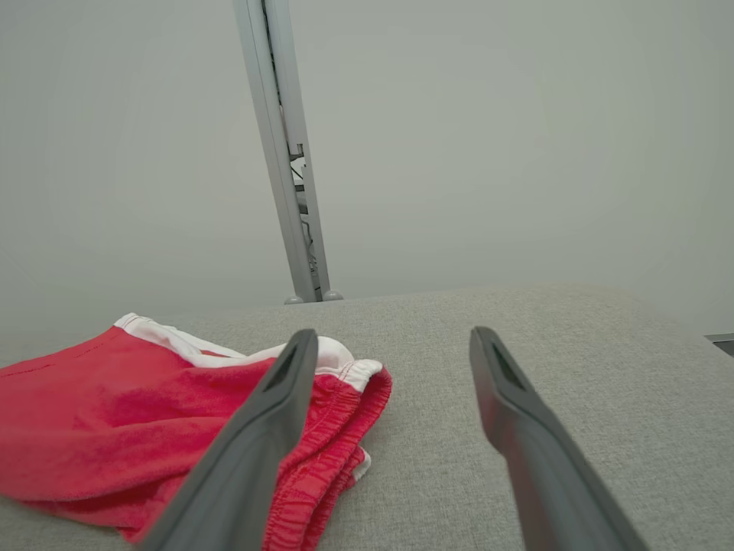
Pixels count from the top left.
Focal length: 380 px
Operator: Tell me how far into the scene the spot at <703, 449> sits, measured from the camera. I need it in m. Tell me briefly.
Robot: 0.199 metres or so.
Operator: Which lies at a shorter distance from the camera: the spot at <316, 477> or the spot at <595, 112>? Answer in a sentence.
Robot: It's the spot at <316, 477>.
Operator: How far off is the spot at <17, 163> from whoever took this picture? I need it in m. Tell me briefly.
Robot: Estimated at 0.632 metres.
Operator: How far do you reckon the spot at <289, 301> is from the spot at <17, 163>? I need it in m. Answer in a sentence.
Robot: I'd say 0.485 metres.
